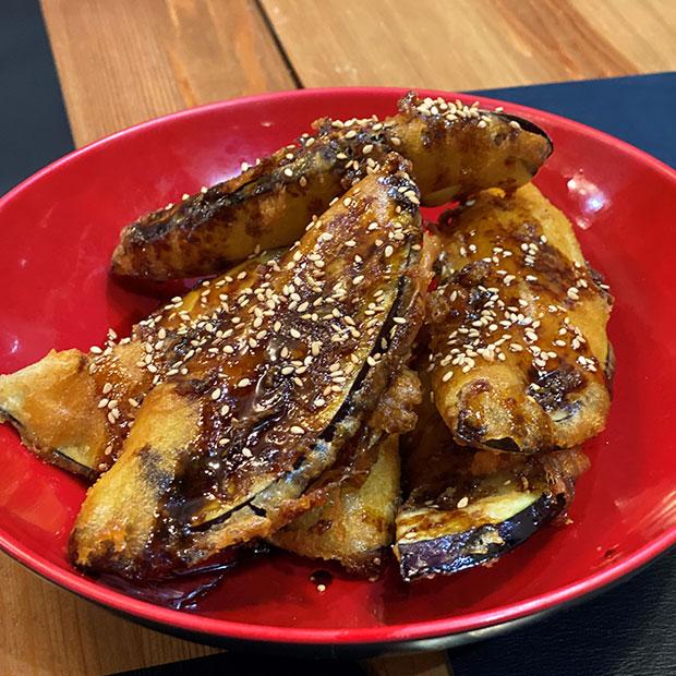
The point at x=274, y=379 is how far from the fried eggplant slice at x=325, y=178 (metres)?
approximately 0.063 metres
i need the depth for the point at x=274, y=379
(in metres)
approximately 0.284 metres
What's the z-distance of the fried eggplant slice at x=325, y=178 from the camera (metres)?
approximately 0.315 metres
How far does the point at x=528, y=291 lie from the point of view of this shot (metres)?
approximately 0.311 metres
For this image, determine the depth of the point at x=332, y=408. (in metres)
approximately 0.275 metres
